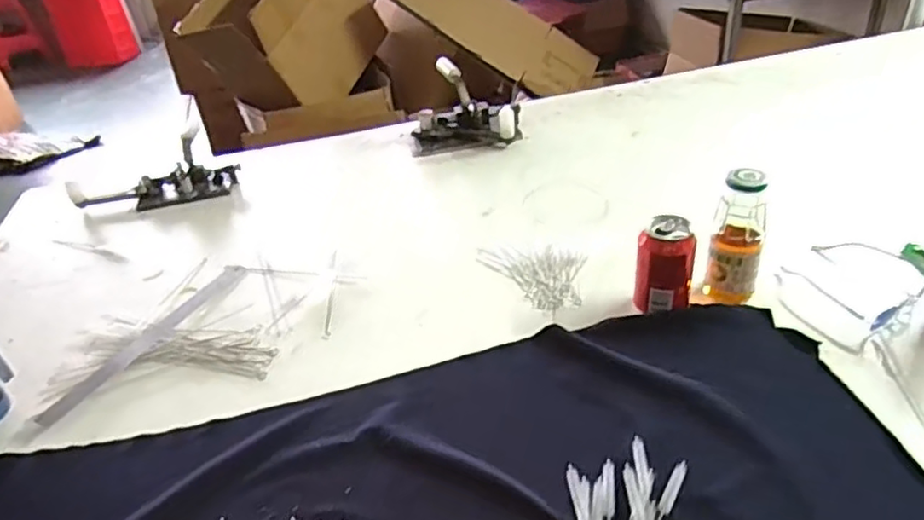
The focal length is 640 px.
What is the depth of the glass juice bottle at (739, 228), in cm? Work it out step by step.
Edges: (750, 168), (725, 304)
Physical span ≈ 16.1 cm
Span in pixels = √((750 − 725)² + (304 − 168)²) = 138 px
Depth = focal length × physical span ÷ span in pixels = 640 × 16.1 ÷ 138 = 74.7 cm
